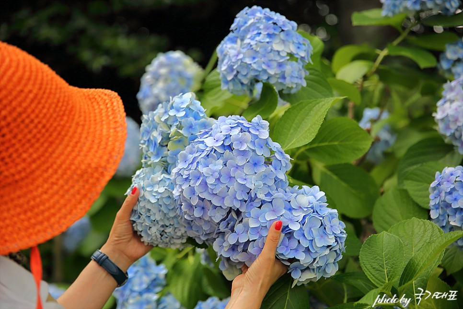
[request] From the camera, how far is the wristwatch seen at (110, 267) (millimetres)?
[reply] about 1098 mm
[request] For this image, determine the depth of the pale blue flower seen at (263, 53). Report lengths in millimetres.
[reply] about 1068 mm
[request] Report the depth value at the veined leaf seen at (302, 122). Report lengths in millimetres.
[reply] about 1023 mm
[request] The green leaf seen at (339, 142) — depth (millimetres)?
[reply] about 1097 mm
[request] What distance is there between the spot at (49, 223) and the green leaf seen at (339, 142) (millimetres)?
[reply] about 462 mm
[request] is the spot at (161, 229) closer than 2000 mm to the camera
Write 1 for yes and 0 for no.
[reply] 1
